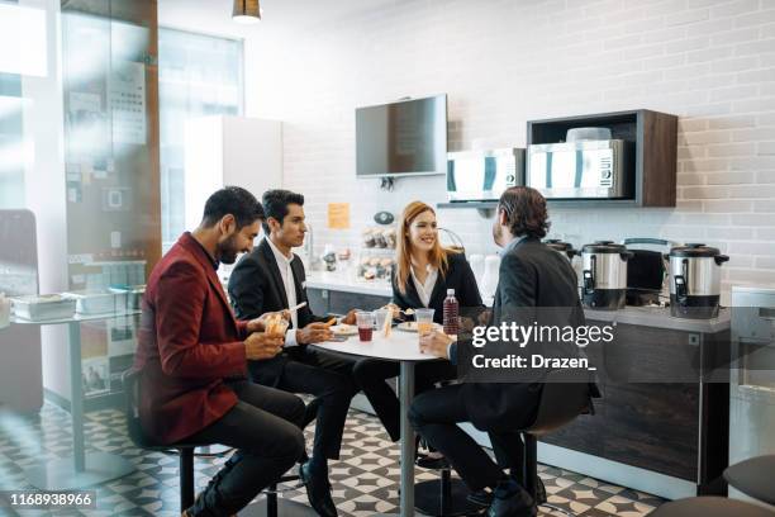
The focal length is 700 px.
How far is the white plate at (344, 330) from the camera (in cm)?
316.6
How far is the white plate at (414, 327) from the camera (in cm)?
322.8
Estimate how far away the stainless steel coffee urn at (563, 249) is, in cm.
383.6
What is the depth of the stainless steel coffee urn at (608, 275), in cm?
355.7
